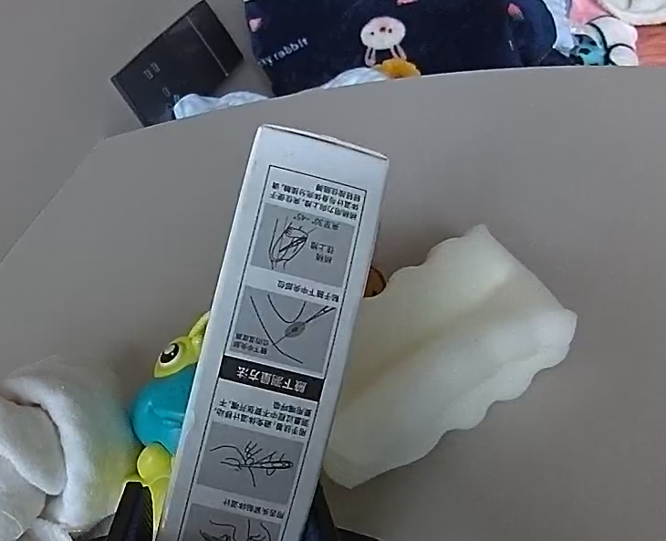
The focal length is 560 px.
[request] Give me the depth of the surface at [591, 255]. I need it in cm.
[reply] It's roughly 18.7 cm from the lens.
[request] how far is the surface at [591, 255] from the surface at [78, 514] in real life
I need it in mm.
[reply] Looks like 199 mm.
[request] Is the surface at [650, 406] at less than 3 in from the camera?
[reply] no
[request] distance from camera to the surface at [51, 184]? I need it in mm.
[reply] Roughly 419 mm.
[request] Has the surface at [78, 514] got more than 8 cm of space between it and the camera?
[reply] yes
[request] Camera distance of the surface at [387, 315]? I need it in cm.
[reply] Around 16.0 cm.
